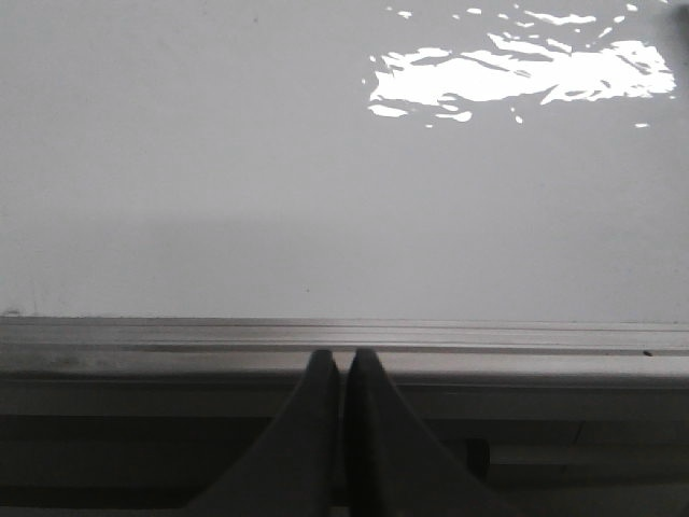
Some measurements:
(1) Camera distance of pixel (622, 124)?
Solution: around 7.7 inches
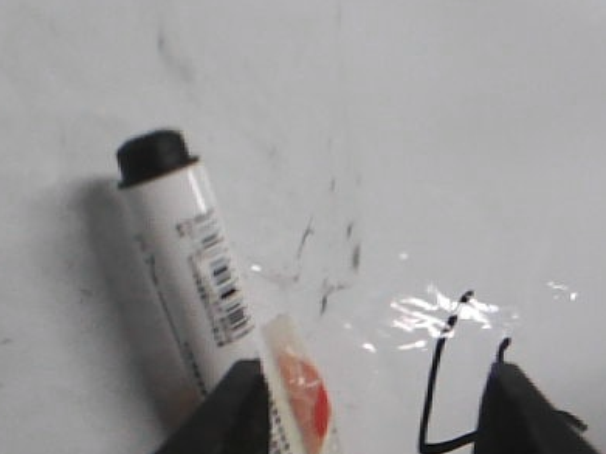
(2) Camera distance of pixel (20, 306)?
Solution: around 6.2 inches
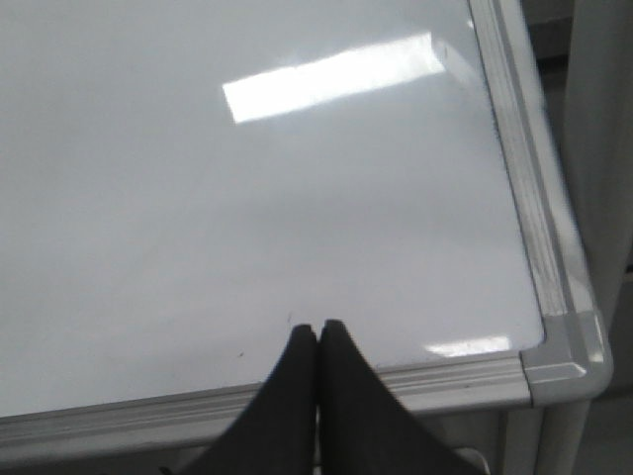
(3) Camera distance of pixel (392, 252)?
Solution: around 7.6 inches
